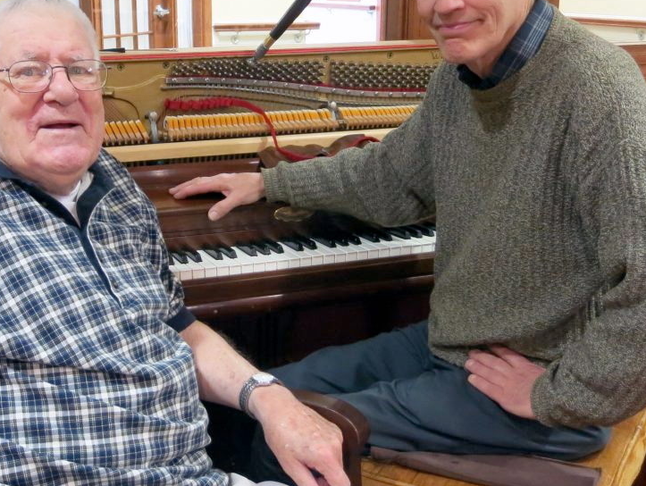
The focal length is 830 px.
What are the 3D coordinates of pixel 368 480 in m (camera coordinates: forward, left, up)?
(1.58, -0.08, -0.44)

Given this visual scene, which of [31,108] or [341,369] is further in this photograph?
[341,369]

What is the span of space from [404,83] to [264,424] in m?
1.23

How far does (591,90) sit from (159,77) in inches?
42.6

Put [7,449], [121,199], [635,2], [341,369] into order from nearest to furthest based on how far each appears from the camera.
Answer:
[7,449] < [121,199] < [341,369] < [635,2]

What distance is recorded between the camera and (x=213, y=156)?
2069mm

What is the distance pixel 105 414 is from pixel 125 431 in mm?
45

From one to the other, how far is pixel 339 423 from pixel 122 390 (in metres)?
0.36

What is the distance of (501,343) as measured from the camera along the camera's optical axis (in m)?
1.60

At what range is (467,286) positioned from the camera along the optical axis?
5.26 ft

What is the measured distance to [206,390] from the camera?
1.53 meters

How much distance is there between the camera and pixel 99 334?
1.27 metres

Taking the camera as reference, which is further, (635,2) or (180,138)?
(635,2)

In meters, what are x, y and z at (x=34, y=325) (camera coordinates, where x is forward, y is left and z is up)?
(1.22, 0.42, -0.12)

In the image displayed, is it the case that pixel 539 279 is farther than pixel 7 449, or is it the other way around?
pixel 539 279

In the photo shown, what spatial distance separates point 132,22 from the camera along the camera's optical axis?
185 inches

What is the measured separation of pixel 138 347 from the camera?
4.34ft

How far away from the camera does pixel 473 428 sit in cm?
155

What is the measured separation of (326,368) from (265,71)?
806 millimetres

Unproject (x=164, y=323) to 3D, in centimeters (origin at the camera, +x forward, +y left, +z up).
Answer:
(144, 27, -14)

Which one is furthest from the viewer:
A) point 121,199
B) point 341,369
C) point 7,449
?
point 341,369

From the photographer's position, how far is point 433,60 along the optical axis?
7.64 ft

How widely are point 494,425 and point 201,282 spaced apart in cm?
66
